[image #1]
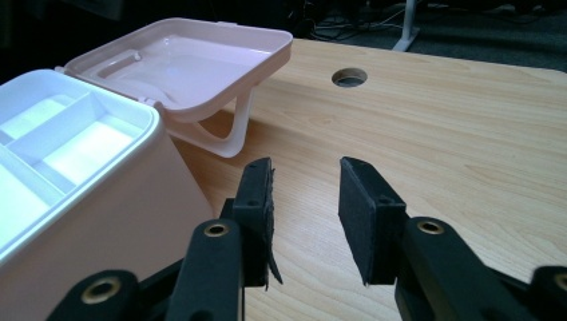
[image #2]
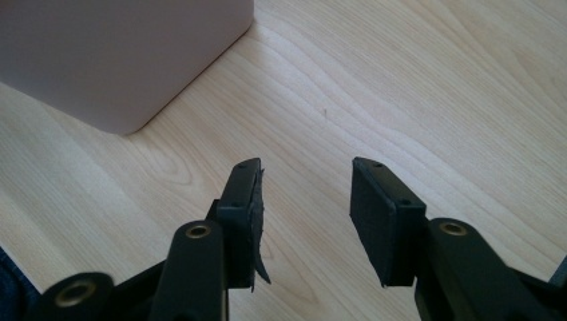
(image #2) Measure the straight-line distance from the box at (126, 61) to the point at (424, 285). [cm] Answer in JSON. {"result_cm": 16.6}
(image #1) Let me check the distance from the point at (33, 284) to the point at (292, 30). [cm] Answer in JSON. {"result_cm": 181.7}
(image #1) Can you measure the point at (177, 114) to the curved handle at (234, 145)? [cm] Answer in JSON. {"result_cm": 9.0}
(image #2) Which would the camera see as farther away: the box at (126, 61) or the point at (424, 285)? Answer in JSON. {"result": "box at (126, 61)"}
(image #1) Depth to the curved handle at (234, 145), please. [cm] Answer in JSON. {"result_cm": 31.5}
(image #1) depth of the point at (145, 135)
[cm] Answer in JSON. {"result_cm": 19.3}
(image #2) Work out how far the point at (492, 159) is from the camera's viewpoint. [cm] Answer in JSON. {"result_cm": 20.5}
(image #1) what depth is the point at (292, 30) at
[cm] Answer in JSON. {"result_cm": 175.2}
